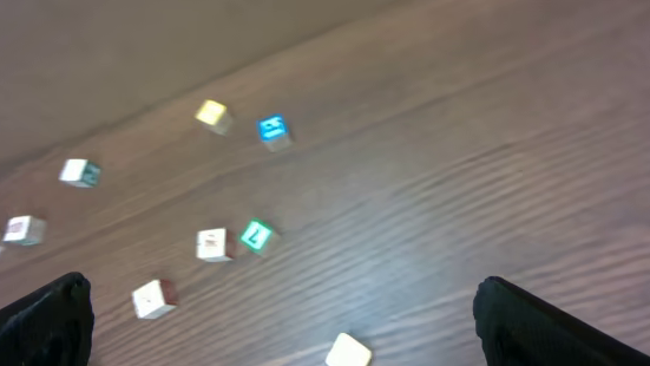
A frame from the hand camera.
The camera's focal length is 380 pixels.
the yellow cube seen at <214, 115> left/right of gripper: Left.
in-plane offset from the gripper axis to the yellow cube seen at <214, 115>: Left by 0.103 m; down by 0.086 m.
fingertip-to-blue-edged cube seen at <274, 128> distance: 0.369 m.
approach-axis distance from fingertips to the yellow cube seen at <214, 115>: 0.392 m.
